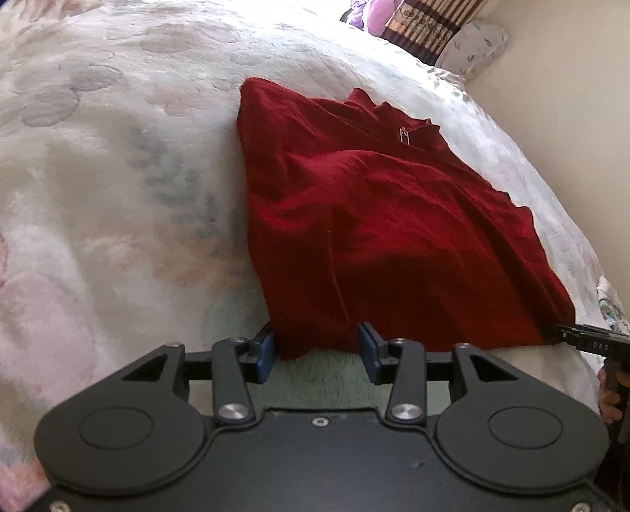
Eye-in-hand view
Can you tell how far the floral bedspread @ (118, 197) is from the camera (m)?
0.154 meters, roughly.
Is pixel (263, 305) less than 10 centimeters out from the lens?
No
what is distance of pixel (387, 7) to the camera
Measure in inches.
The depth is 60.5 inches.
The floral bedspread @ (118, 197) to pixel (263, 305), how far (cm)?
Straight line: 11.7 centimeters.
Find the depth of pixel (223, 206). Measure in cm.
That's 18.9 centimeters.
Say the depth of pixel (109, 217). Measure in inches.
Roughly 5.7 inches from the viewpoint.
